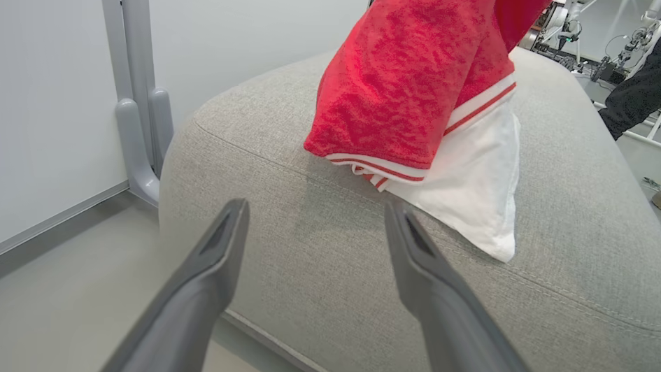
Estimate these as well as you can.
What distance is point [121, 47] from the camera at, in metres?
about 0.551 m

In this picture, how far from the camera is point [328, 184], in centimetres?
about 32.8 cm

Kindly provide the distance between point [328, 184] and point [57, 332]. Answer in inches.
about 19.2 in

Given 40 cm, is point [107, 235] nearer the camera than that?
no

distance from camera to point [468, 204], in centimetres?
about 29.6 cm

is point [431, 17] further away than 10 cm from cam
yes

